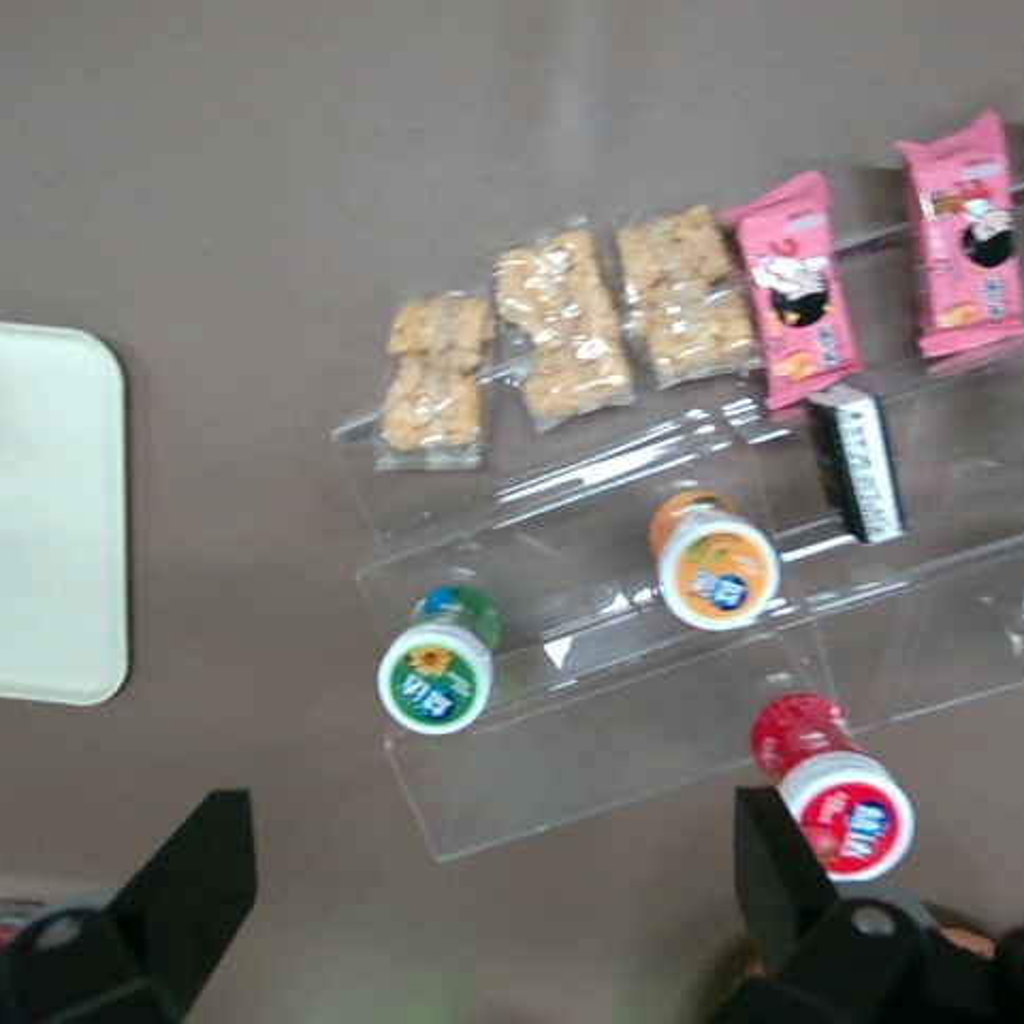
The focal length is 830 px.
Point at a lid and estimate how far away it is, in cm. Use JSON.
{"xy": [438, 666], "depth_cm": 40.6}
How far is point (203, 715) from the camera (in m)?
0.602
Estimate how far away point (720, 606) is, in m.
0.395
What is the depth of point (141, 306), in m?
0.544
